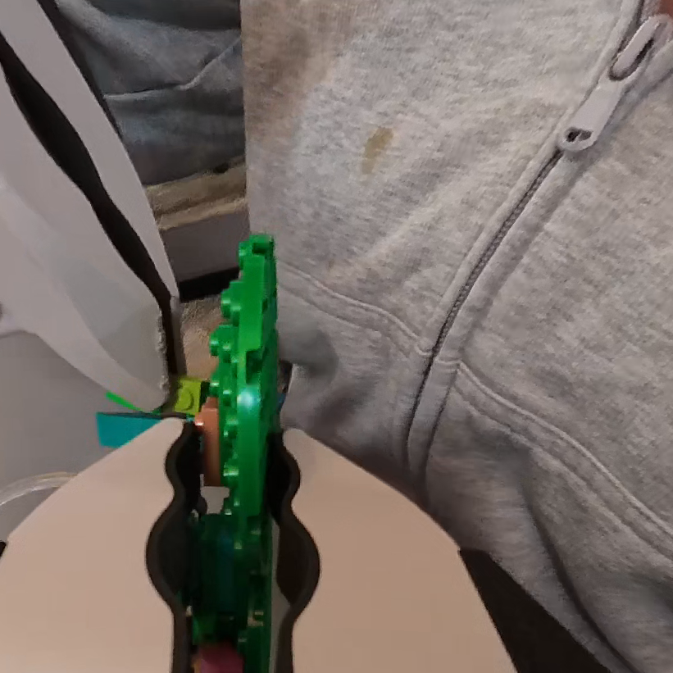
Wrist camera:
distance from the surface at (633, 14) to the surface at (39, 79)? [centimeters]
14.2
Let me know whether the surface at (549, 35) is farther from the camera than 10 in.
no
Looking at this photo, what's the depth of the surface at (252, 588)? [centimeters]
11.3
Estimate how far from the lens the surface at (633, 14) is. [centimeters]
19.4
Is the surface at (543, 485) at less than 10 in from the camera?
yes
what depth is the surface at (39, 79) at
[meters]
0.135
